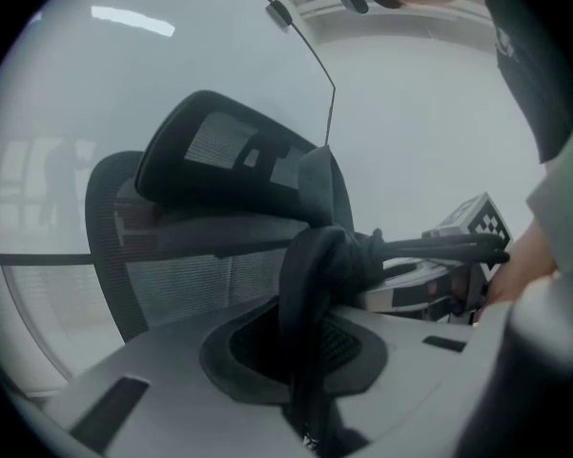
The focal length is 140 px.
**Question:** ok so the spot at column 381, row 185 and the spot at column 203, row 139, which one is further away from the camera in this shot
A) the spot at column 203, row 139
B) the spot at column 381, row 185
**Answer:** B)

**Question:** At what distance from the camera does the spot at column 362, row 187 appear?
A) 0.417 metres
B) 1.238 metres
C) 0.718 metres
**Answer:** C)

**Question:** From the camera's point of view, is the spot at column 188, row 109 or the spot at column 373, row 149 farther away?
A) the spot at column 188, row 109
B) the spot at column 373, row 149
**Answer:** B)

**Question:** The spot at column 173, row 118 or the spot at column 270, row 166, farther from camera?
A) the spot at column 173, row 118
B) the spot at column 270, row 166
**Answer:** B)

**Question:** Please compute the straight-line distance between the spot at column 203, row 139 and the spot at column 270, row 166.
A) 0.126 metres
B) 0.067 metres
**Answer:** A)

